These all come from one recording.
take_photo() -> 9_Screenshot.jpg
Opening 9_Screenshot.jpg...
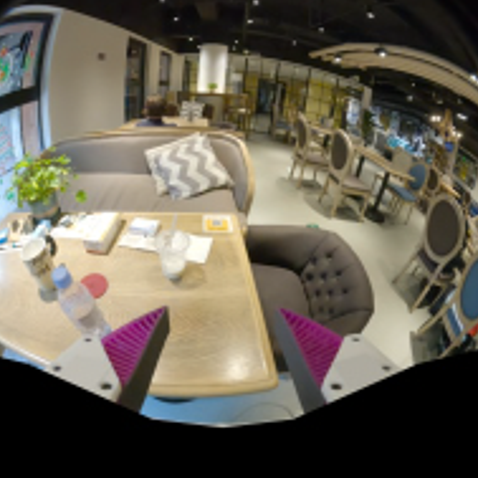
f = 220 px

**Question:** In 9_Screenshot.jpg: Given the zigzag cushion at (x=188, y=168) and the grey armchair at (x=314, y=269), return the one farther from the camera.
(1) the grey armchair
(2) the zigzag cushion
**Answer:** 2

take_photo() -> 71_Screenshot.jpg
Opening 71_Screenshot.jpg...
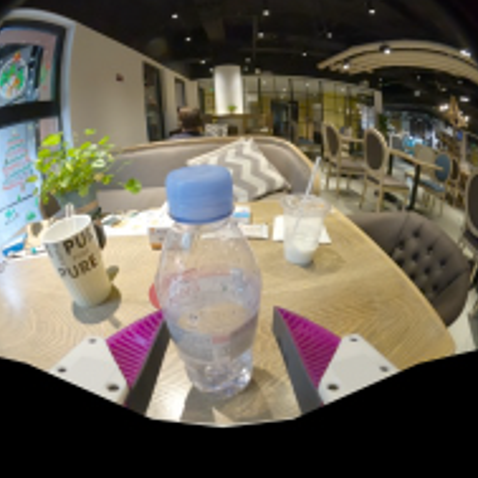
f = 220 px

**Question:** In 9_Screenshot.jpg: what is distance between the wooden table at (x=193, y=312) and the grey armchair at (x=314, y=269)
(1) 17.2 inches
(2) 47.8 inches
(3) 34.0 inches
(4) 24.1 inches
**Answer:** 4

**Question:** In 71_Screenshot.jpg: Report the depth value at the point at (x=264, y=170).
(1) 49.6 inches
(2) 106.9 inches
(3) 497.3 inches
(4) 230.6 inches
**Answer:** 1

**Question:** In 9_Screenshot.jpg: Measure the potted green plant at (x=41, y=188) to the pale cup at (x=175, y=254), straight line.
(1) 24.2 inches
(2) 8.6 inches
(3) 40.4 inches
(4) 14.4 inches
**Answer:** 1

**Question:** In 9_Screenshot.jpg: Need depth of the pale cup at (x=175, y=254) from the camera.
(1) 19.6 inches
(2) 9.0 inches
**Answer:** 1

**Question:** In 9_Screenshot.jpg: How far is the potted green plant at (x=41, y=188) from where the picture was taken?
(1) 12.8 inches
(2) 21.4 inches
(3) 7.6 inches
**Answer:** 2

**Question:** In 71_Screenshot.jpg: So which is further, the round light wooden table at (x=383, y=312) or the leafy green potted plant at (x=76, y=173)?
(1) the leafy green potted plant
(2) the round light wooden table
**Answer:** 1

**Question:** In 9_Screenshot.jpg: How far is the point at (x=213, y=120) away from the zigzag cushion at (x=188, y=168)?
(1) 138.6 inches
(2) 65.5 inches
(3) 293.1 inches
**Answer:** 1

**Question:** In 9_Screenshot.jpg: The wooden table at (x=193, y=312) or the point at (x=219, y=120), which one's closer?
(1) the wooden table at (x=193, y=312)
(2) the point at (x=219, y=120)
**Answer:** 1

